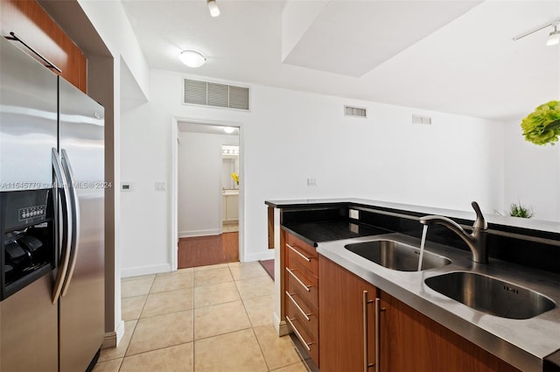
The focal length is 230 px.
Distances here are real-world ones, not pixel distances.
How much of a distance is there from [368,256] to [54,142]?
175cm

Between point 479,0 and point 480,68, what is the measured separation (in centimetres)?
249

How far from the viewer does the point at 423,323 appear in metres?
0.74

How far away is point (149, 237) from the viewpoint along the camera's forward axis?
122 inches

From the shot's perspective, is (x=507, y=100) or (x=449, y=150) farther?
(x=449, y=150)

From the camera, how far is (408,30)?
1681 mm

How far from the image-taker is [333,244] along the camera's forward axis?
4.27ft

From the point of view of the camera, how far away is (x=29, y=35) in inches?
40.9

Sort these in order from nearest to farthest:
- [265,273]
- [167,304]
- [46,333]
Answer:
1. [46,333]
2. [167,304]
3. [265,273]

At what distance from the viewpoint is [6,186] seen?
31.7 inches

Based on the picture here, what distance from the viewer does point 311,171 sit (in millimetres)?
4008

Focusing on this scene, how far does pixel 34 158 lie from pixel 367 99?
463 centimetres

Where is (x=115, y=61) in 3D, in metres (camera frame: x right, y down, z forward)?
(-1.28, -0.97, 1.81)

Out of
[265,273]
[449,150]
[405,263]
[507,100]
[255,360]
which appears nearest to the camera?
[405,263]

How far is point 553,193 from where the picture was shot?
5.47m

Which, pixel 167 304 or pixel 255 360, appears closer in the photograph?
pixel 255 360

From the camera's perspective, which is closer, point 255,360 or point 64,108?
point 64,108

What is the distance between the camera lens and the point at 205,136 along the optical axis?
17.0ft

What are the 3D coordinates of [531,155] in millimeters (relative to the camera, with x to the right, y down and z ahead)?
(6189, -753, 5707)

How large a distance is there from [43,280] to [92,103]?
1.01m

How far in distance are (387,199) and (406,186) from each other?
60 cm

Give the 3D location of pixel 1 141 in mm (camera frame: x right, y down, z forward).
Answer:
(-942, -151, 784)

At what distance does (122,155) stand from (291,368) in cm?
303
